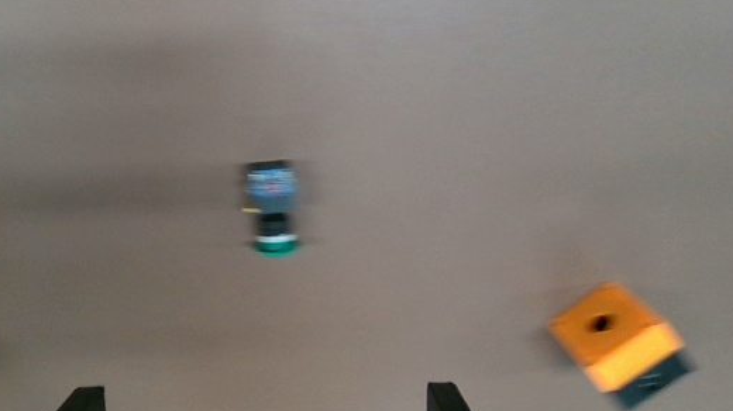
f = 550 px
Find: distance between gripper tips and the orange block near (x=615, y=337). 42.5 centimeters
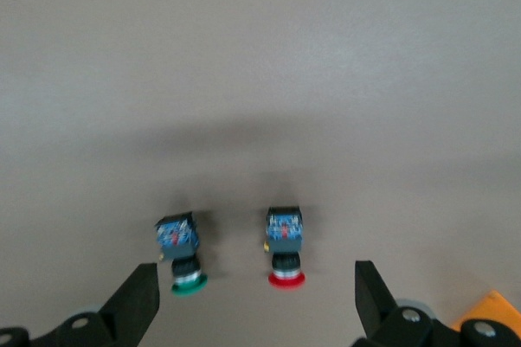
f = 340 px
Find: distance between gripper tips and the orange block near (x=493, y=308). 31.2 centimeters
